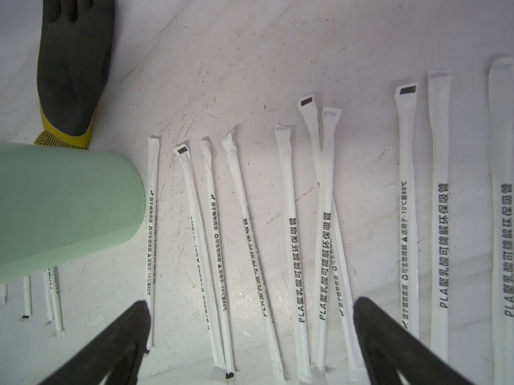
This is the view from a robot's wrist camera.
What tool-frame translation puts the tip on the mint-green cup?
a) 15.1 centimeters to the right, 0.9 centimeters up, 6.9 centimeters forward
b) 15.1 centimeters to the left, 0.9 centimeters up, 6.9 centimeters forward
b) 15.1 centimeters to the left, 0.9 centimeters up, 6.9 centimeters forward
